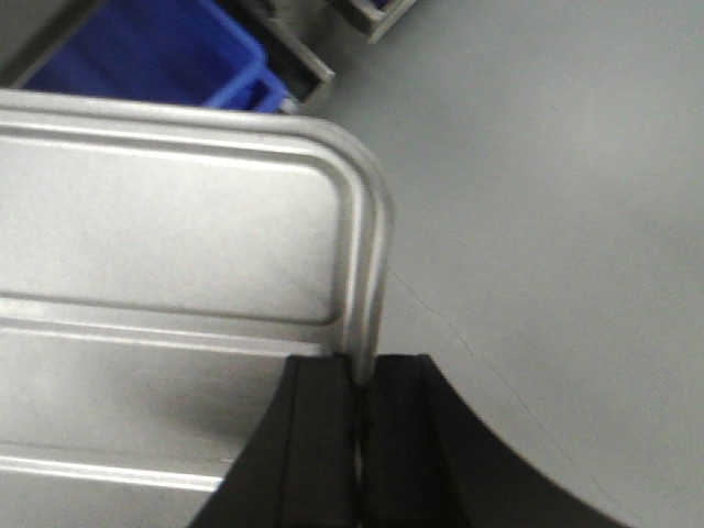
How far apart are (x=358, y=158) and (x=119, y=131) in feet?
0.163

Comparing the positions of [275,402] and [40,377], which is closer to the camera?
[275,402]

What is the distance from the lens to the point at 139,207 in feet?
0.387

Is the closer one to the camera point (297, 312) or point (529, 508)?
point (529, 508)

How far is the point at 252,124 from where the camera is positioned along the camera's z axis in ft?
0.357

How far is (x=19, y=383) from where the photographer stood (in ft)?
0.451

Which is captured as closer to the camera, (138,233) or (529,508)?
(529,508)

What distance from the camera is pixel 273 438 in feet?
0.269

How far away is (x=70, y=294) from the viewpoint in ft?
0.401

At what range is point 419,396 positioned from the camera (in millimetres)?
96

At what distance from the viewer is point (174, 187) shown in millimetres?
117

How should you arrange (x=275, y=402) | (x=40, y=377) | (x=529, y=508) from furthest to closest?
(x=40, y=377) > (x=275, y=402) > (x=529, y=508)

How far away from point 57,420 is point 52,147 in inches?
2.88

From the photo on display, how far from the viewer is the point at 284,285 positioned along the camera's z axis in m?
0.119

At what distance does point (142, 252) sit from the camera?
0.118 meters

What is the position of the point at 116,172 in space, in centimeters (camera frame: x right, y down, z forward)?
(-5.0, -1.6, 11.7)

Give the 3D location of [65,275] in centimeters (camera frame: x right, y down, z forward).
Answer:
(-6.3, 0.7, 12.1)

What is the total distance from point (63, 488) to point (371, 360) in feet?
0.356

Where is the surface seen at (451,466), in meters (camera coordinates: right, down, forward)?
(0.013, 0.030, 0.073)

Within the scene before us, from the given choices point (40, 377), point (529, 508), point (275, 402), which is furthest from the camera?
point (40, 377)

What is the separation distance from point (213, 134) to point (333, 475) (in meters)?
0.070

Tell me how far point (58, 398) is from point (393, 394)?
93 mm

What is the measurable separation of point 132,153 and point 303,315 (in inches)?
1.97
